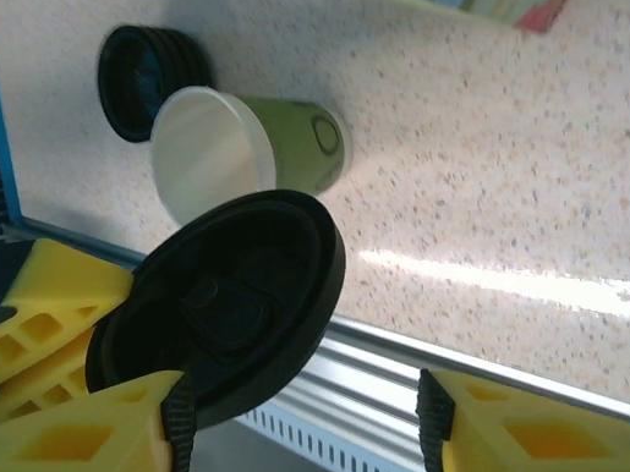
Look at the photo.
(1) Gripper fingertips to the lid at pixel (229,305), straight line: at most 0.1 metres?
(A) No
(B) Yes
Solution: (B)
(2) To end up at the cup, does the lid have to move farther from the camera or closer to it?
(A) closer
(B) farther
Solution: (B)
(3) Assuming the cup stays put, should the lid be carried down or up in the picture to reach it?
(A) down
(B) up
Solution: (B)
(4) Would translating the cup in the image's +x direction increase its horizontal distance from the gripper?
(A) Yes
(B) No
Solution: (B)
